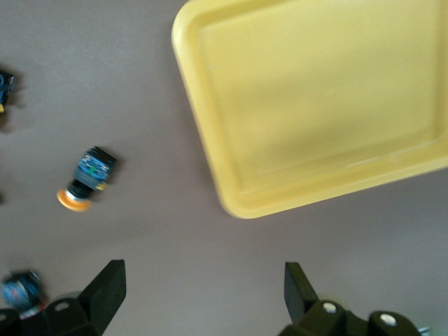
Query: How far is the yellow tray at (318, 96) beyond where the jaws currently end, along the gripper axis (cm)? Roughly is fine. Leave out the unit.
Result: 19
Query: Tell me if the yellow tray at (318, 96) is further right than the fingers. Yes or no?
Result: yes
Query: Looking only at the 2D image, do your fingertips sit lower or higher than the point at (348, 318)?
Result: higher
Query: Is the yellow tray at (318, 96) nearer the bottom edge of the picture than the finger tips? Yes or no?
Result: no
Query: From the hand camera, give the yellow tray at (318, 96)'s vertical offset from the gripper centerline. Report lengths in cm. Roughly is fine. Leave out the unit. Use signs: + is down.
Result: -13
